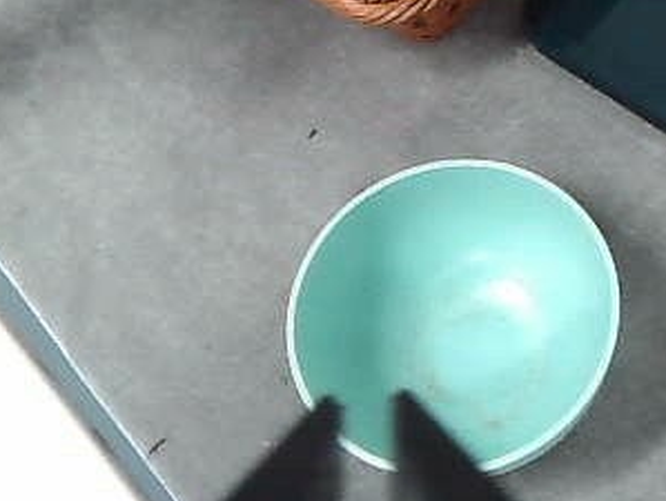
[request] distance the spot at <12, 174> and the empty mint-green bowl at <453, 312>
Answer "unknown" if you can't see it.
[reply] approx. 25.3 centimetres
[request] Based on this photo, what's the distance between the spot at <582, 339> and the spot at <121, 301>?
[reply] approx. 21.4 centimetres
